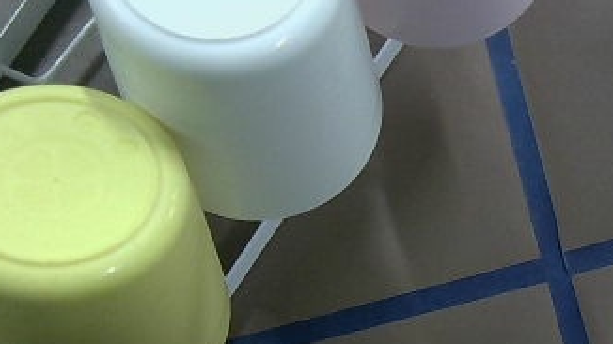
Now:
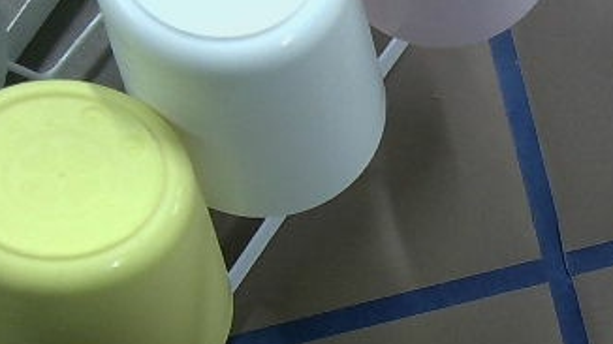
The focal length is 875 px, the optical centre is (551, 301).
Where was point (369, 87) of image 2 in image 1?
[365, 88]
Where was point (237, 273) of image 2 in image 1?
[235, 276]
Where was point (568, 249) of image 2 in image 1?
[567, 248]
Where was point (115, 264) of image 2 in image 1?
[111, 269]
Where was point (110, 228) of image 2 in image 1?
[105, 233]
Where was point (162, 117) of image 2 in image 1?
[156, 121]
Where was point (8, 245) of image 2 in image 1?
[2, 251]
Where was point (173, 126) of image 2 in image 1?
[168, 130]
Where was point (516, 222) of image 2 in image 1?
[514, 222]
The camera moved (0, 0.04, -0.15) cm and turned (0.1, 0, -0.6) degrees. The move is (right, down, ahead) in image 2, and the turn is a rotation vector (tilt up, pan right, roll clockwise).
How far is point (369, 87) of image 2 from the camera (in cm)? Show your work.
Same point in image 1: (365, 88)
Lens distortion: small
Corrected for the turn = (365, 88) rotated by (-0.1, 0, 0.6) degrees = (367, 88)
Shift in x = 367 - 369 = -2 px, too small to triangulate
Estimated depth ≈ 24.4 cm
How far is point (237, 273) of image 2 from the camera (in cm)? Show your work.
Same point in image 1: (235, 276)
Lens distortion: small
Corrected for the turn = (235, 276) rotated by (-0.1, 0, 0.6) degrees = (235, 274)
Shift in x = 235 - 237 = -2 px, too small to triangulate
Estimated depth ≈ 34.6 cm
